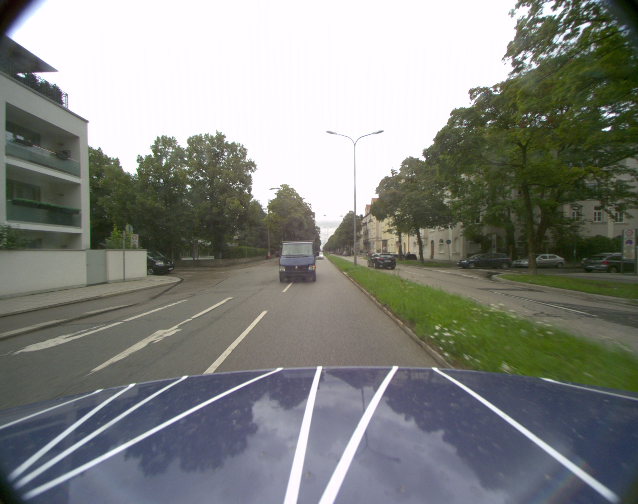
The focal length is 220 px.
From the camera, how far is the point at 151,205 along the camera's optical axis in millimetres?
19321

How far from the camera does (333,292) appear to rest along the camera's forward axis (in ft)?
30.0

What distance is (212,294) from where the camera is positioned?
955 centimetres

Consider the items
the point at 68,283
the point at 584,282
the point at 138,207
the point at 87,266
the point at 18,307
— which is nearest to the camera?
the point at 18,307

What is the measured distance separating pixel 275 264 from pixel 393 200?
55.8ft

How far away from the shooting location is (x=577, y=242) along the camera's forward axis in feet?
79.5

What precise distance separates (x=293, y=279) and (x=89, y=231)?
42.8 feet

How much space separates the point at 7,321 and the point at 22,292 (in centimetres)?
301

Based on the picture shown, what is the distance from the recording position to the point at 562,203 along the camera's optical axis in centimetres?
2380

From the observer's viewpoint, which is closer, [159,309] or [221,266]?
[159,309]

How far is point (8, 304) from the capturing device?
7315mm

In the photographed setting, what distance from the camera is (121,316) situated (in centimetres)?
662

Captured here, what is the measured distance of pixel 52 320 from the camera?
6.07 meters

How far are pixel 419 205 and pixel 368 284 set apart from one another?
715 inches

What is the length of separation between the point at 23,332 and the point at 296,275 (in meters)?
8.21

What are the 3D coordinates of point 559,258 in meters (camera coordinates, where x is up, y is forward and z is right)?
(-0.42, 21.75, 23.22)

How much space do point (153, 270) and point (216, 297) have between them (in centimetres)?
1104

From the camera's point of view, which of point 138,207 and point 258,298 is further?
point 138,207

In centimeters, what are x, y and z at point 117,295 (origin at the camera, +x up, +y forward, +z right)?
(-168, 927, -841)

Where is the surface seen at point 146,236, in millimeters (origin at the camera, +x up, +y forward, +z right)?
(1885, 23385, -18187)

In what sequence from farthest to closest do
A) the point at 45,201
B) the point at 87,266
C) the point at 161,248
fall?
1. the point at 161,248
2. the point at 45,201
3. the point at 87,266

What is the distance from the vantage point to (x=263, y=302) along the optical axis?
7.60 m
